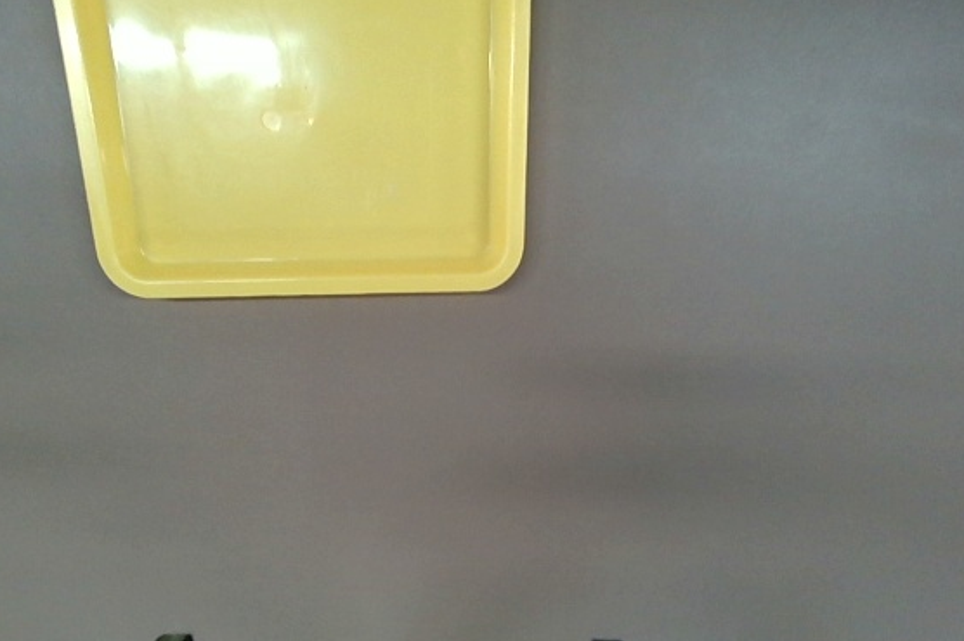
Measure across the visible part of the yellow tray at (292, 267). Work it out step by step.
Real span: about 33.0 cm
Opposite edges: (78, 143), (526, 143)
Apparent span = 526 - 78 = 448 px
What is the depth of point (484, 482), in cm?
62.5
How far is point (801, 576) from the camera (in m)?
0.681
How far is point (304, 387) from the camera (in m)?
0.586
